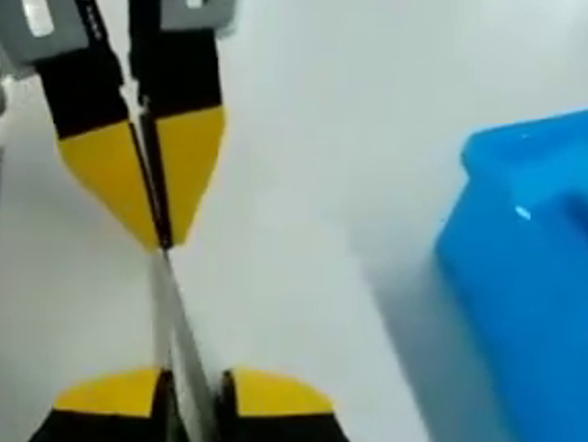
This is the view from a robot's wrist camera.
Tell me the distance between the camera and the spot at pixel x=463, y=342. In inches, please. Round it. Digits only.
6
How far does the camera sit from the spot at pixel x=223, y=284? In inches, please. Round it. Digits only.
6
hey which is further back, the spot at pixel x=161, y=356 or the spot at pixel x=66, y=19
spot at pixel x=161, y=356
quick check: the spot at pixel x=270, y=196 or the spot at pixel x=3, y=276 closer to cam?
spot at pixel x=3, y=276
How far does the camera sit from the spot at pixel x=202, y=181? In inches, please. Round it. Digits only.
5
